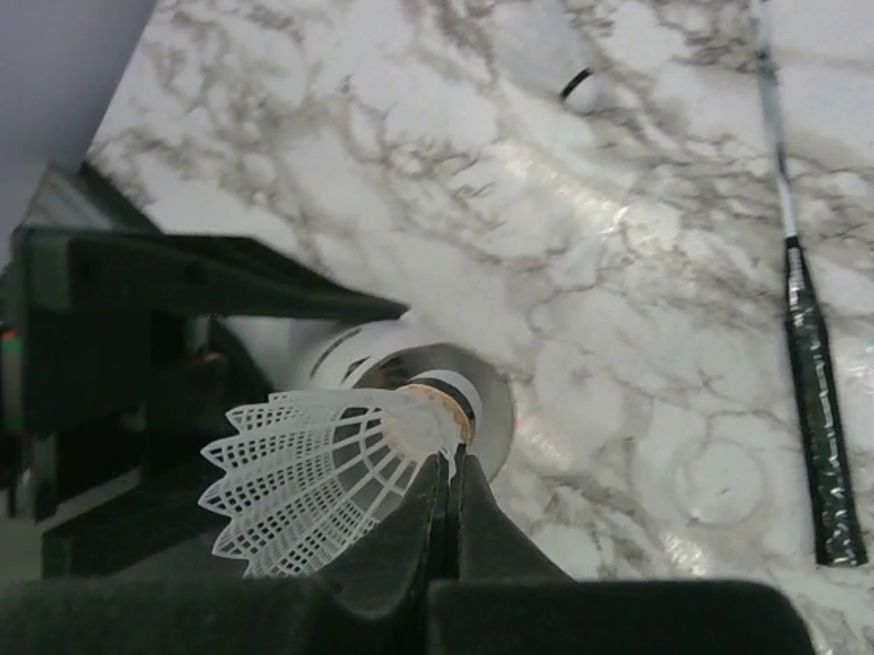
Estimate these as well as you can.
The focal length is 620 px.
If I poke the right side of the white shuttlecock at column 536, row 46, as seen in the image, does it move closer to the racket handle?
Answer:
no
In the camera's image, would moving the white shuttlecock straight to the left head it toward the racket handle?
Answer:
no
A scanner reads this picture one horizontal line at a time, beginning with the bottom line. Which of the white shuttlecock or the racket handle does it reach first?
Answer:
the racket handle
